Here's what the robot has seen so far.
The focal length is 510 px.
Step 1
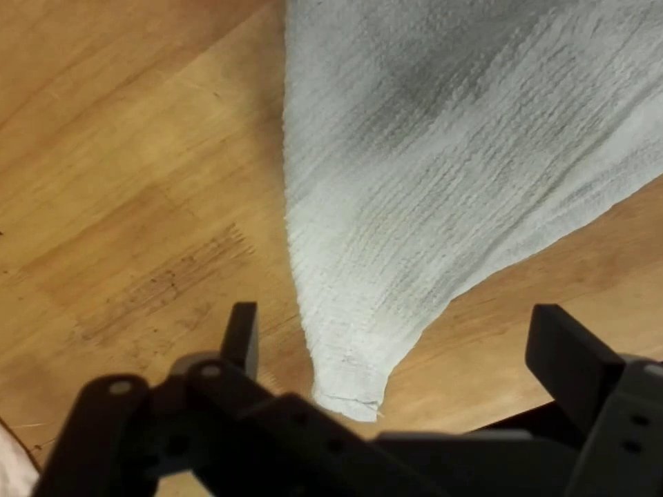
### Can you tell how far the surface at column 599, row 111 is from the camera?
24.2 centimetres

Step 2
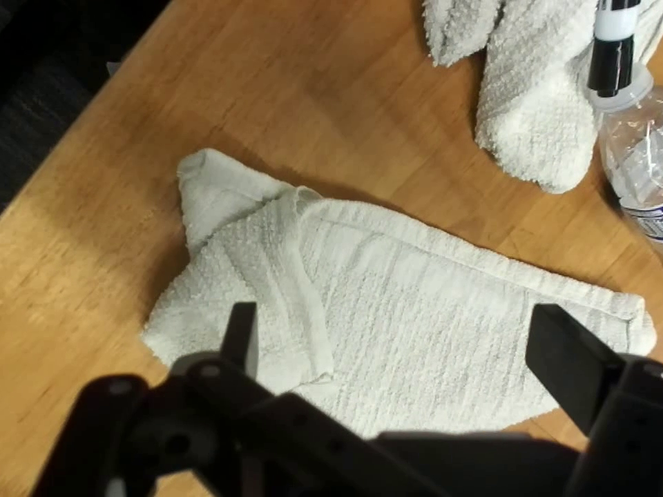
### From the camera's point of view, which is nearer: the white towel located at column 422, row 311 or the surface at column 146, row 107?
The surface at column 146, row 107

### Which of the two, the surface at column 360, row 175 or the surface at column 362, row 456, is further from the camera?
The surface at column 360, row 175

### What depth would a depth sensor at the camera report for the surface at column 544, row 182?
28.8 centimetres

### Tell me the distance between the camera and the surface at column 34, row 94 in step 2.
91.9 centimetres

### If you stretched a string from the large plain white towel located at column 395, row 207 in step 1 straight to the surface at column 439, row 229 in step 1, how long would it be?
2.7 centimetres

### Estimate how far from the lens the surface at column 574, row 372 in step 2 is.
13.9 centimetres

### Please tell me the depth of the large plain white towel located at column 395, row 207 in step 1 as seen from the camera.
26.5 centimetres

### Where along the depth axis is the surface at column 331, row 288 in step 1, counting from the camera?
28.1 centimetres

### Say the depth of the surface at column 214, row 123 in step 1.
24.7 centimetres

